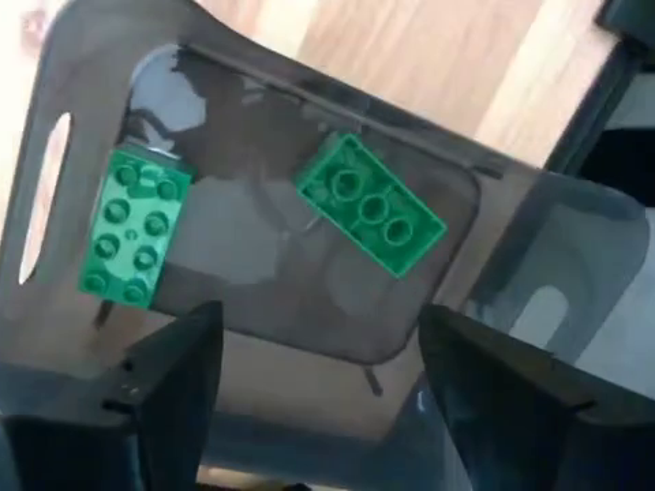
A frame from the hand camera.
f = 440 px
does the tool need to go right to center on the green block at [348, 186] Answer: yes
Advance the TCP 5 centimeters along its approach direction: would it remain short of the green block at [348, 186]? Answer: yes
Vertically, in the tool's frame, how far is it from the tool tip's line to the green block at [348, 186]? Answer: About 1.6 centimeters up.
